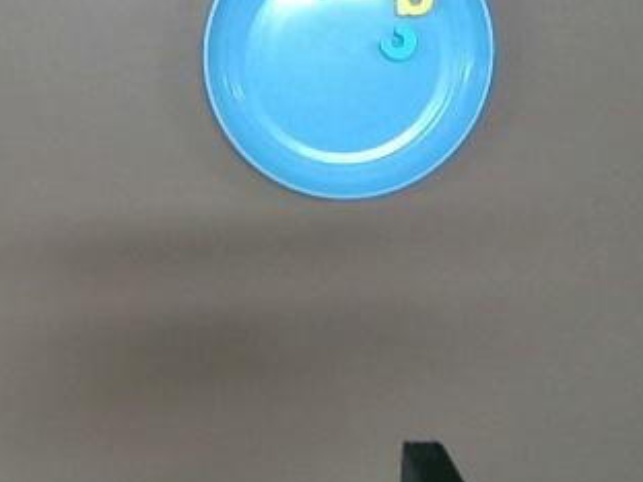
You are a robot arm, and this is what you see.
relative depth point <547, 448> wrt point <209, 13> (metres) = 0.113
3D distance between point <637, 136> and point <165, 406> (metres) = 0.402
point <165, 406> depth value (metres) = 0.620
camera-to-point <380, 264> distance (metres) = 0.606
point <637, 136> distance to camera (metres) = 0.600
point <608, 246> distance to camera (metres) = 0.618
